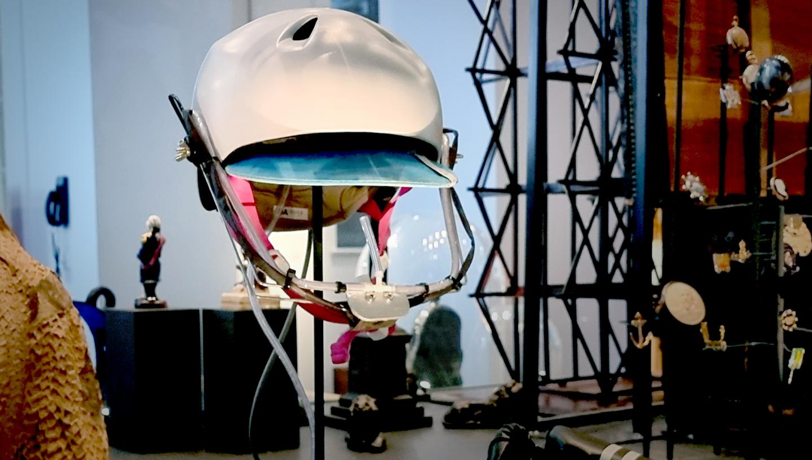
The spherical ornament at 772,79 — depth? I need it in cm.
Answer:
approx. 137.3 centimetres
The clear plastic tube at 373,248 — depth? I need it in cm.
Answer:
approx. 100.9 centimetres
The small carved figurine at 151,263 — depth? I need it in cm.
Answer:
approx. 144.9 centimetres
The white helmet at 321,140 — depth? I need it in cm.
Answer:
approx. 96.7 centimetres
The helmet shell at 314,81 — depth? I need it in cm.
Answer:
approx. 95.2 centimetres
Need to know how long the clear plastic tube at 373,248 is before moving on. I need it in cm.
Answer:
approx. 6.2 centimetres
